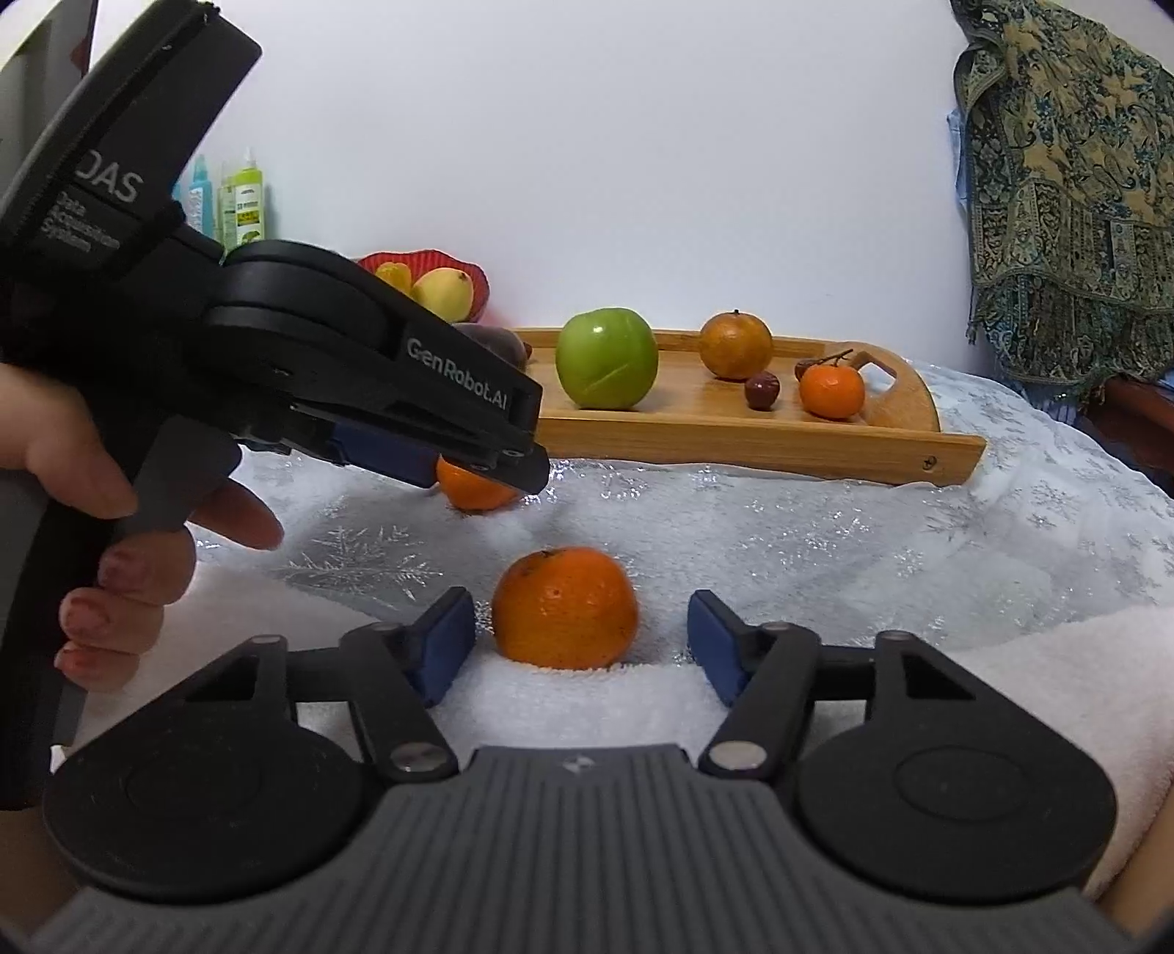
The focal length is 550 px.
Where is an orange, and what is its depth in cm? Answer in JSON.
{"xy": [564, 607], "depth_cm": 12.3}
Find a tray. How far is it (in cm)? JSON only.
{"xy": [695, 419], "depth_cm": 24.2}
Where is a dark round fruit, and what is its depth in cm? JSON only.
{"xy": [760, 389], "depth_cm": 30.6}
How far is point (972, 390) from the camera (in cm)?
44.8
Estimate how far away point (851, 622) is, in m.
0.157
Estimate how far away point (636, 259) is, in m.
0.740
